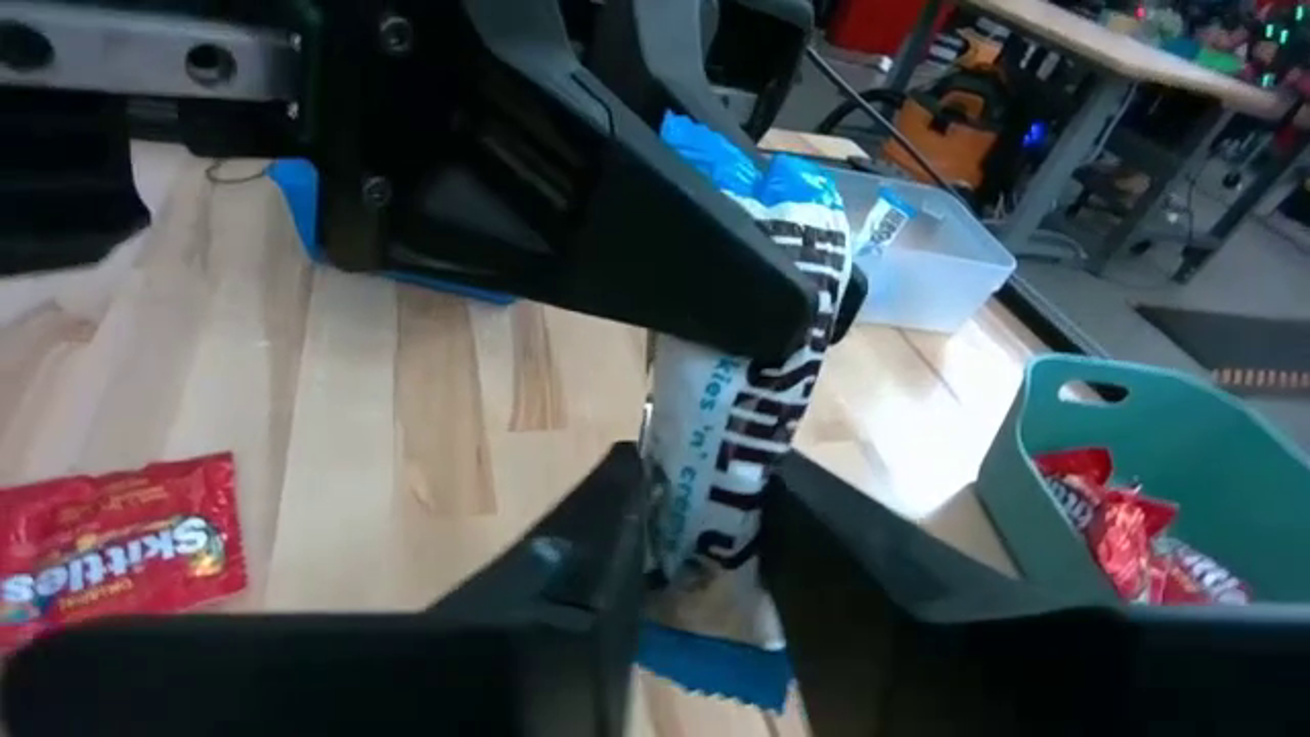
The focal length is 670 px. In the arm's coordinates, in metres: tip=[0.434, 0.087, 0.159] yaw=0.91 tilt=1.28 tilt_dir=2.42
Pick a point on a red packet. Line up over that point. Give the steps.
Red packet: at (119, 541)
Going straight down, the gripper lands at: (716, 478)
Offset right in the image ≈ -0.175 m
Offset up in the image ≈ 0.073 m (measured in the arm's xy plane; from this camera angle, the point appears below the landing spot)
Image right, in the arm's axes = (cos(yaw), sin(yaw)) = (cos(0.91), sin(0.91)) = (0.614, 0.790)
Image up, in the arm's axes = (-sin(yaw), cos(yaw)) = (-0.790, 0.614)
Move = offset right × image right + offset up × image up = -0.175 × (0.614, 0.790) + 0.073 × (-0.790, 0.614) = (-0.165, -0.093) m
Goal = tip + move = (0.434, 0.087) + (-0.165, -0.093) = (0.269, -0.006) m
Distance to move = √((-0.165)² + (-0.093)²) = 0.189 m
Lined up before the move (within 0.02 m)? 0.189 ≥ 0.02, so no
